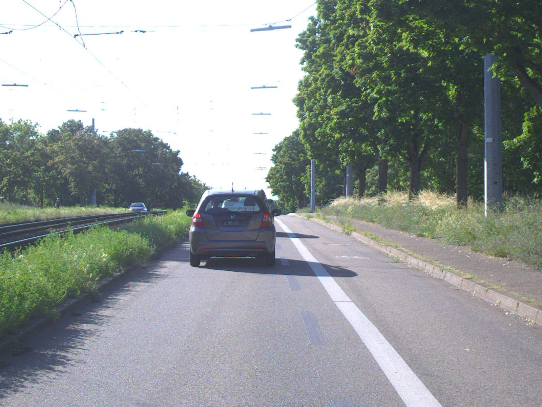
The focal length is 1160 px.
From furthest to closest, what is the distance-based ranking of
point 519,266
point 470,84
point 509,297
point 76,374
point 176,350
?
point 470,84
point 519,266
point 509,297
point 176,350
point 76,374

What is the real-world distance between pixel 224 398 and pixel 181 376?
3.47ft

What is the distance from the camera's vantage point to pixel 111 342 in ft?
37.2

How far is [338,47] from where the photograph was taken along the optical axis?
4977cm

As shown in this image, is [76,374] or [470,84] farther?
[470,84]

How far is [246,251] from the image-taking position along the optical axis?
21.4 m

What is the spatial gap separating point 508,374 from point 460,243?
19454mm

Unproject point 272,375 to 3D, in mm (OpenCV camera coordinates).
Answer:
(13, 1384, 9429)

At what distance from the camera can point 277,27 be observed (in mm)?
45028

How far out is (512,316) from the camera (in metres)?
14.4

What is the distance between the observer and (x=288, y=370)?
963cm

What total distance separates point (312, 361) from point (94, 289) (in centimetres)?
575

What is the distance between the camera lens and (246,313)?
1406cm

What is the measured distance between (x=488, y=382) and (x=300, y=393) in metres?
1.72

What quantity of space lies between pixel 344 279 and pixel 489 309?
15.3 ft

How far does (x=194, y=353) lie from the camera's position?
1062 cm

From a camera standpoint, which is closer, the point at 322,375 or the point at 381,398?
the point at 381,398

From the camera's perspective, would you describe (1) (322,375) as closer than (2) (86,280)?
Yes

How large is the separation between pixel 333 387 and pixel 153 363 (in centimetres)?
181

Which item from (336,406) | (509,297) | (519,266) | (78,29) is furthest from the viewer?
(78,29)

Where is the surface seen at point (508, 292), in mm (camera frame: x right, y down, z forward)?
(3313, 1237, 16198)

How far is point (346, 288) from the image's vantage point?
1787 cm

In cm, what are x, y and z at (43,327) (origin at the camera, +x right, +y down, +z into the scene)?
(-227, 123, 1157)
